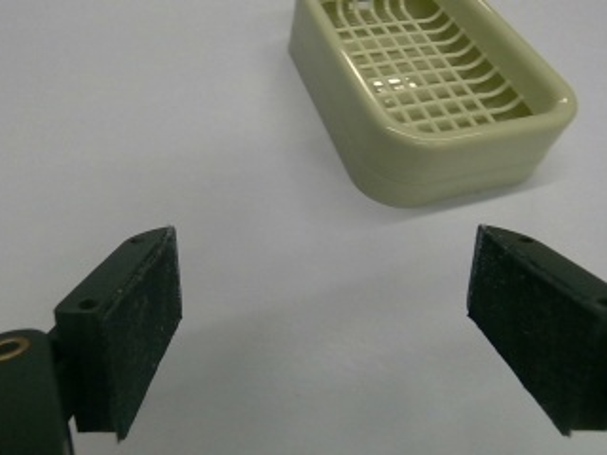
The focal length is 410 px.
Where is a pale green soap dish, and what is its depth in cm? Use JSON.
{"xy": [446, 105], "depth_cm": 17.3}
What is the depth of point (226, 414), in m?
0.117
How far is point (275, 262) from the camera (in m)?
0.145
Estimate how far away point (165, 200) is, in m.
0.157
